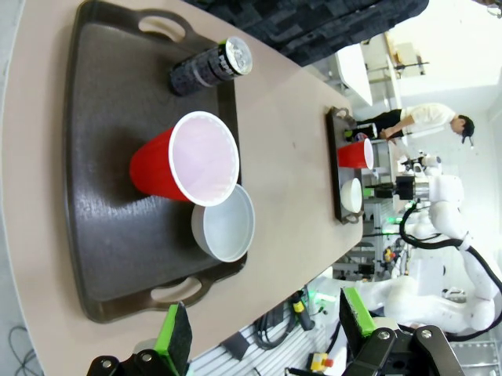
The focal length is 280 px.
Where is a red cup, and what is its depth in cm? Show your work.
Position in the image: (354, 156)
Edge pixels: (355, 142), (355, 168)
Apparent span = 168 − 142 = 26 px
Real span ≈ 8.3 cm
Depth = focal length × real span ÷ apparent span = 280 × 8.3 ÷ 26 = 89.4 cm
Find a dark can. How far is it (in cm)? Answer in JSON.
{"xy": [227, 62], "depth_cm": 35.2}
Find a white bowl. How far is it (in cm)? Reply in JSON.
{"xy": [223, 226], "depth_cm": 44.6}
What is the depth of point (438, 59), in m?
3.190
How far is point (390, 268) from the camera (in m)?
2.530
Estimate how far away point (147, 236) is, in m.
0.366
